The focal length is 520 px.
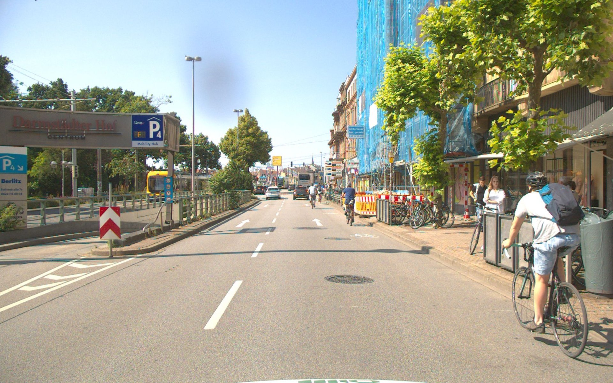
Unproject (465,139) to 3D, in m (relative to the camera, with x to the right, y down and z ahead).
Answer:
(6.60, -1.98, 22.03)

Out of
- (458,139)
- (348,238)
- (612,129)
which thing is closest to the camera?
(612,129)

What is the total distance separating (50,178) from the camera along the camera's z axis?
5518 cm

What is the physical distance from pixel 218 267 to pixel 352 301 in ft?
12.5

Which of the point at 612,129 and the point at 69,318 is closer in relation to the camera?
the point at 69,318

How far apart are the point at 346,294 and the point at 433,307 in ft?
4.17

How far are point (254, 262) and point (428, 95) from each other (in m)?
10.1

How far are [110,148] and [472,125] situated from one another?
14634 millimetres

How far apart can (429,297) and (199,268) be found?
467cm

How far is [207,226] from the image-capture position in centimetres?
2180

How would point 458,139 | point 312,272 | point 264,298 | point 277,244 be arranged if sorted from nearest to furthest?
point 264,298 < point 312,272 < point 277,244 < point 458,139

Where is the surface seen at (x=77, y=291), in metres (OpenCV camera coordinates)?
(-3.65, 1.54, 8.04)

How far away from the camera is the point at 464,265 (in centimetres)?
1029

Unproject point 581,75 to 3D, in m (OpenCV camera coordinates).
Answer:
(5.22, -2.08, 9.97)

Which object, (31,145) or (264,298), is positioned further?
(31,145)

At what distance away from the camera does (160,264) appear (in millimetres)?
11093

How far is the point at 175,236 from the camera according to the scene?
1650 cm

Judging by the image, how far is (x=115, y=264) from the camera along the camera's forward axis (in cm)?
1109

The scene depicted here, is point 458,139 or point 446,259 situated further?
point 458,139

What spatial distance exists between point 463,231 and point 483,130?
7318mm

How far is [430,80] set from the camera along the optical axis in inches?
696

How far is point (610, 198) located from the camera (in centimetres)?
1356

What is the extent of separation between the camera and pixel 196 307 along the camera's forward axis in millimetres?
6749
